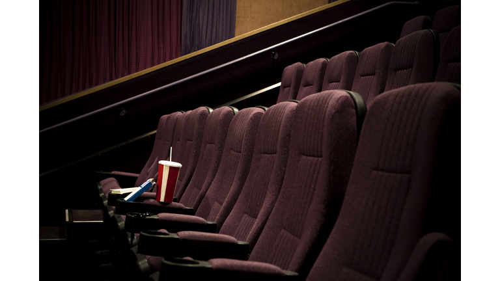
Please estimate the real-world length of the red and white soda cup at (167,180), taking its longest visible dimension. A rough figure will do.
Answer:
About 19 cm
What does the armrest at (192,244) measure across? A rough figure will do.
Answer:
About 8 cm
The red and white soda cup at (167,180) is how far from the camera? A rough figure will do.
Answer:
About 270 cm
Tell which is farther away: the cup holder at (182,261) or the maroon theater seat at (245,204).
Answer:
The maroon theater seat
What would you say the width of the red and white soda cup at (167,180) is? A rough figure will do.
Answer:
About 8 cm
